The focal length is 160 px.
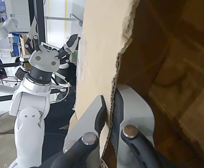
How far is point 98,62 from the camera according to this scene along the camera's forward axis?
12.5 cm

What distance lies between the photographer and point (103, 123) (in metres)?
0.107

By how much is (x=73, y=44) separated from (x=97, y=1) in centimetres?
30.8

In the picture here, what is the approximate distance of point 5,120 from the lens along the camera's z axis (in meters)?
0.803

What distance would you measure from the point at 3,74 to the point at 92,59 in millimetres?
1523

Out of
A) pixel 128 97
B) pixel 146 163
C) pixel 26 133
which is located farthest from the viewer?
pixel 26 133

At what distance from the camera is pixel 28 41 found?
0.397 m

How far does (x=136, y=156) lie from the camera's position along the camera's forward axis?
74 mm

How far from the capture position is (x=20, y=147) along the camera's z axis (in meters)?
0.439

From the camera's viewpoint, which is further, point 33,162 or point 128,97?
point 33,162

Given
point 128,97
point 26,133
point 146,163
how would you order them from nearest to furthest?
point 146,163, point 128,97, point 26,133

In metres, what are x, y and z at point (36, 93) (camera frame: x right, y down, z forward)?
(-0.177, 0.028, 0.437)

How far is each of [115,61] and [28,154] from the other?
0.454 metres

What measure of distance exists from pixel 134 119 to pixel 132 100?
0.013 meters

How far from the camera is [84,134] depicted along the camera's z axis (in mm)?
83

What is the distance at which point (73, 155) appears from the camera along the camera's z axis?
74 millimetres

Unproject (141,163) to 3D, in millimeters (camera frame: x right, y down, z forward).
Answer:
(17, 36, 69)

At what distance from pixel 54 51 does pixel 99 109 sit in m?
0.354

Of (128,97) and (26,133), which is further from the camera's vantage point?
(26,133)

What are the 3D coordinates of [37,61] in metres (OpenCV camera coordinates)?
(-0.163, -0.055, 0.407)

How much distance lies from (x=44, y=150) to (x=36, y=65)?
22.95 inches

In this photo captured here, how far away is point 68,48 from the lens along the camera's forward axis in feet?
1.387
